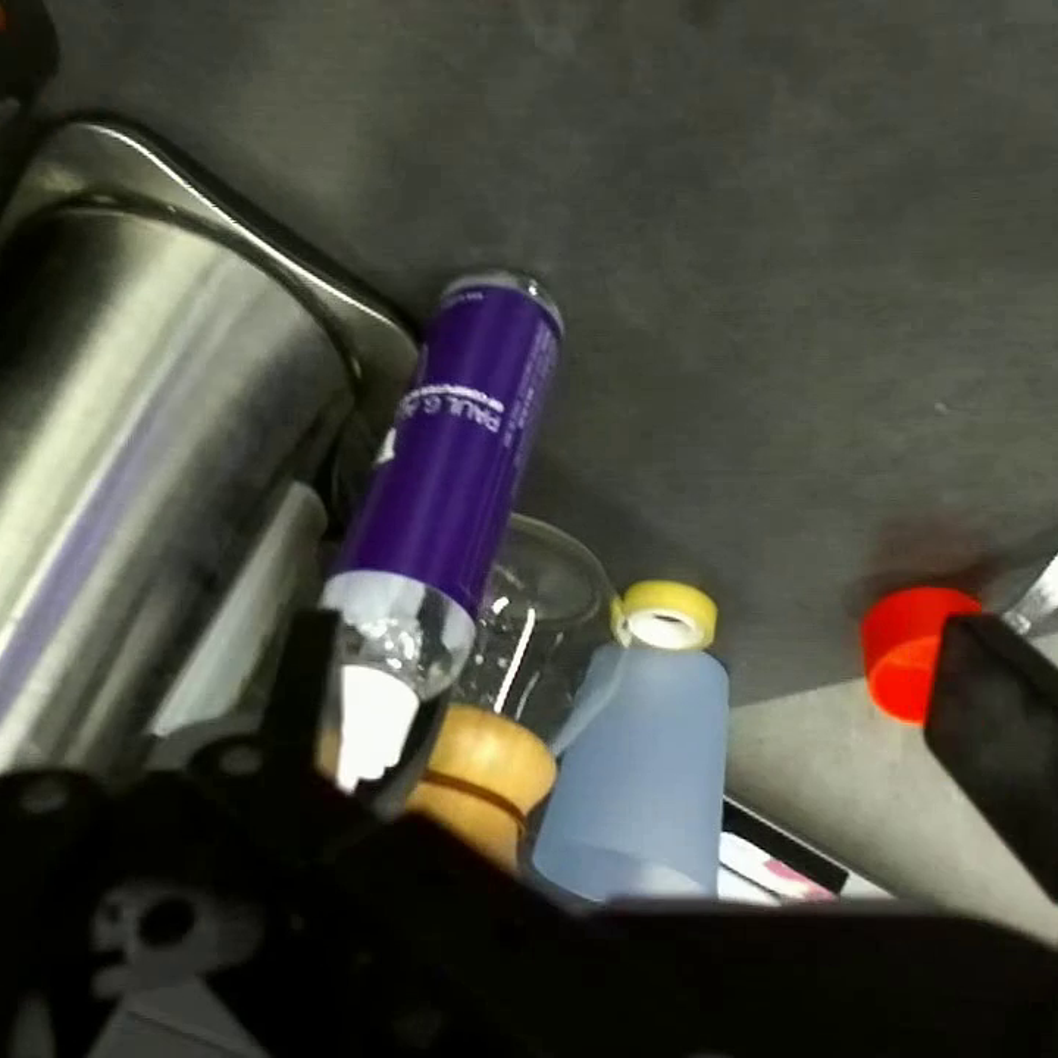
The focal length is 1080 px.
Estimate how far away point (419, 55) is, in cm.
32.3
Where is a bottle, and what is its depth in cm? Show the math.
Pixel: (404, 589)
Edge pixels: (361, 510), (496, 550)
Apparent size = √((496 − 361)² + (550 − 510)²) = 141 px
Real size ≈ 4.3 cm
Distance = focal length × real size / apparent size = 1080 × 4.3 / 141 = 32.9 cm
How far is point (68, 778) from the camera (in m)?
0.108
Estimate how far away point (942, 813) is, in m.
1.026
